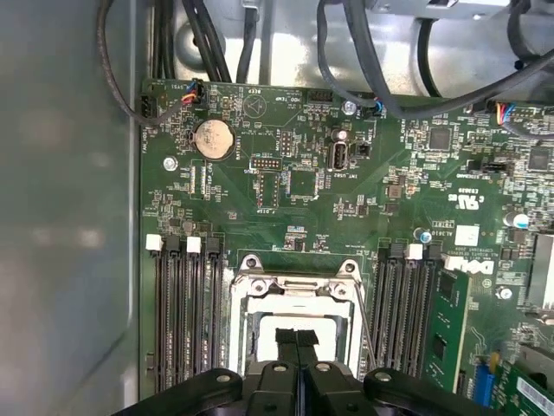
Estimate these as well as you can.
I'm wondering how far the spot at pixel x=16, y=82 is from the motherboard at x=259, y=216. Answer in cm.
Roughly 12.2 centimetres
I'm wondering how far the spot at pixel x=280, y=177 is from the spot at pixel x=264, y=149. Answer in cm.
Roughly 1.7 centimetres
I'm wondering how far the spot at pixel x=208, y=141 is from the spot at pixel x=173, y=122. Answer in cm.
Roughly 2.3 centimetres
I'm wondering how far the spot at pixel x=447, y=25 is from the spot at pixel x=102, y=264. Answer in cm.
Roughly 22.5 centimetres
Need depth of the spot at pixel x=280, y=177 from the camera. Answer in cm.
Roughly 19.0 centimetres
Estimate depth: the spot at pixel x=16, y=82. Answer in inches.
Roughly 3.8 inches
